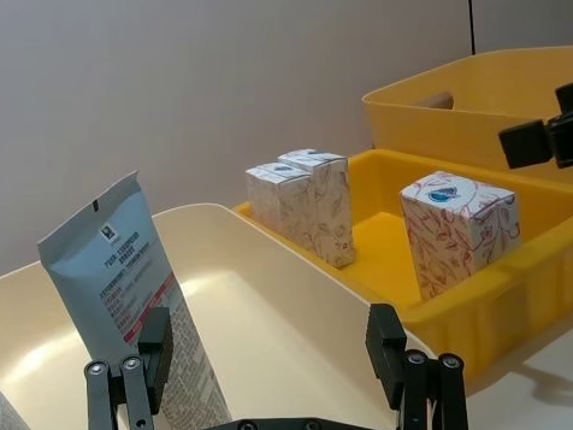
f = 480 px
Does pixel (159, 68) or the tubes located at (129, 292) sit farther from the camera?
My answer is pixel (159, 68).
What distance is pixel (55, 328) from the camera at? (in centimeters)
About 41.5 cm from the camera.
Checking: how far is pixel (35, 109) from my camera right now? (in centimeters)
Its depth is about 39.8 cm.
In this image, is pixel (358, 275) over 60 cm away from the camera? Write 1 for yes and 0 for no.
0
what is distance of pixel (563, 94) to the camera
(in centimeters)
Looks like 27.6 cm.
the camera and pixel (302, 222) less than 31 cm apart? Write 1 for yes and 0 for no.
0
